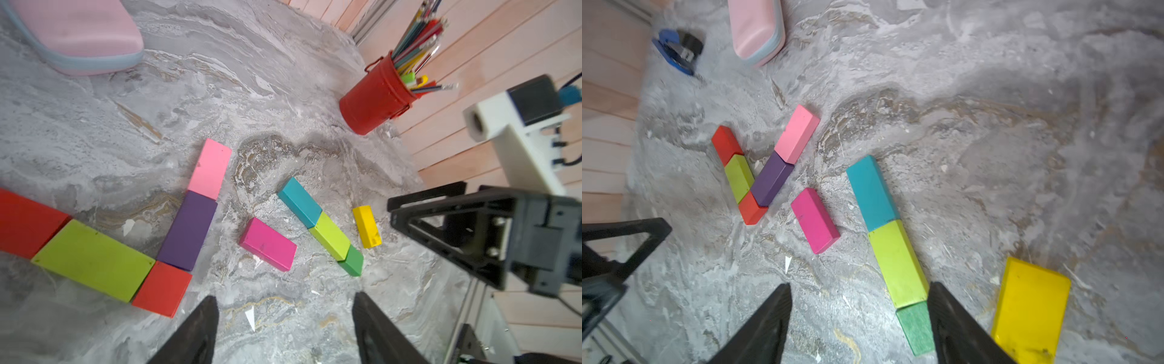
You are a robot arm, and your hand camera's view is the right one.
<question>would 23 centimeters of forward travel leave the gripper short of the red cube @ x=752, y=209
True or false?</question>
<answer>false</answer>
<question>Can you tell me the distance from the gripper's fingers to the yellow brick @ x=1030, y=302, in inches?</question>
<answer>about 4.5 inches</answer>
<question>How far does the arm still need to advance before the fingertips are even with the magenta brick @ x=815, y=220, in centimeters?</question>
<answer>about 10.8 centimeters</answer>
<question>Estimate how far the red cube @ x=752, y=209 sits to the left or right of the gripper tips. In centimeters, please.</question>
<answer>13.9 centimeters to the left</answer>
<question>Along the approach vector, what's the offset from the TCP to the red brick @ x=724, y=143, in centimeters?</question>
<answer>about 22.2 centimeters</answer>
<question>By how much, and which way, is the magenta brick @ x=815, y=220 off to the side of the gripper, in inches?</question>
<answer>2.0 inches to the left</answer>
